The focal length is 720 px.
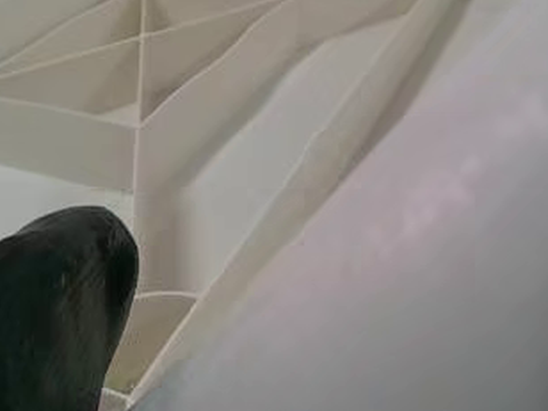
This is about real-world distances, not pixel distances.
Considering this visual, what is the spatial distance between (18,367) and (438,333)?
0.04 metres

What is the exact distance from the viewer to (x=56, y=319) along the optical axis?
71 millimetres

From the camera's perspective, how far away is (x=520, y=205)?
0.07m

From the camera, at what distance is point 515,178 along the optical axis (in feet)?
0.23

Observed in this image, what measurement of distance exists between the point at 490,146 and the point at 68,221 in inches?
1.97

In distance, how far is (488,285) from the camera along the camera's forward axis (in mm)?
71

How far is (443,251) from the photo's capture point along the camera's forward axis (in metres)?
0.07

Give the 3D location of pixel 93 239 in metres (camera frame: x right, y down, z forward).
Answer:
(-0.022, 0.004, 0.085)

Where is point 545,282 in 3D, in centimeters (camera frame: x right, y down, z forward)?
(2.5, 0.7, 6.9)

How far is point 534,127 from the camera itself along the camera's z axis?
67 millimetres

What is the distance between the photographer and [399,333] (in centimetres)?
7.3

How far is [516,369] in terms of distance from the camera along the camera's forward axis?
2.78 inches

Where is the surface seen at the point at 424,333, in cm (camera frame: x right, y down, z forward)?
(1.5, 1.2, 7.2)

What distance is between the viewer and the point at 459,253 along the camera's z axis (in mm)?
72
